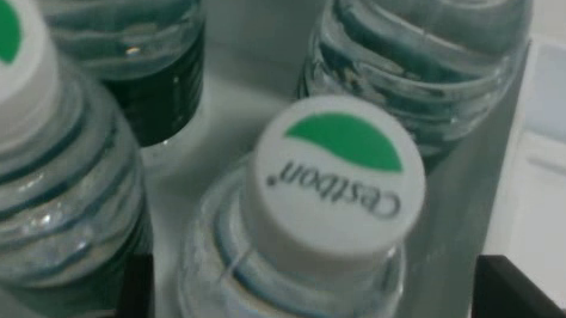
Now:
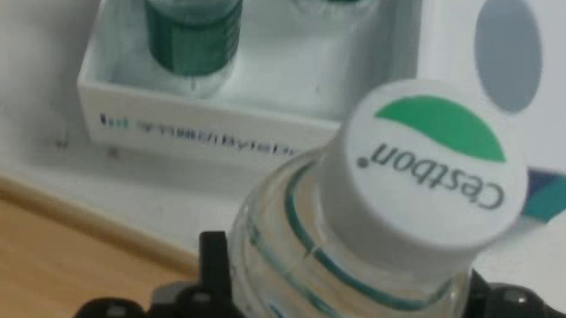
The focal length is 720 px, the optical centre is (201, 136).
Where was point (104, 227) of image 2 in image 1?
out of view
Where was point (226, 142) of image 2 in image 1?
out of view
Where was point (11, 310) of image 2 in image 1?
out of view
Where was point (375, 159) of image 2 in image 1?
moved
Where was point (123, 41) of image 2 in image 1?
out of view
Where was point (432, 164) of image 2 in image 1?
moved
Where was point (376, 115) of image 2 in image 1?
moved
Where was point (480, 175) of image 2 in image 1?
moved
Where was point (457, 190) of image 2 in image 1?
moved
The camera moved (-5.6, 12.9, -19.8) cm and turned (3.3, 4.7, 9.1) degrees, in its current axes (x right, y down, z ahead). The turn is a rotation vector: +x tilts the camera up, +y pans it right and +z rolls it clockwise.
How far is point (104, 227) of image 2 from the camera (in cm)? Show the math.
Match in image 1: out of view, so can't triangulate
Estimated depth ≈ 44.1 cm
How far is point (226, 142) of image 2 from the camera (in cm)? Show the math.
Match in image 1: out of view, so can't triangulate
Estimated depth ≈ 43.7 cm
